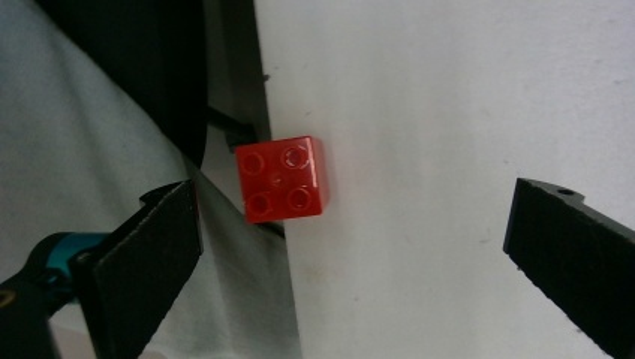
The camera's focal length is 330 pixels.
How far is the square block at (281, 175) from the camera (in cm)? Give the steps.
Real size ~ 3.0 cm
Opposite edges: (276, 141), (289, 217)
Apparent size = sqrt((289 - 276)**2 + (217 - 141)**2) = 77 px
Depth = focal length * real size / apparent size = 330 * 3.0 / 77 = 12.9 cm
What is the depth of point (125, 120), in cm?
25.6
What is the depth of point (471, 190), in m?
0.162
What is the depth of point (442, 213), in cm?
16.3
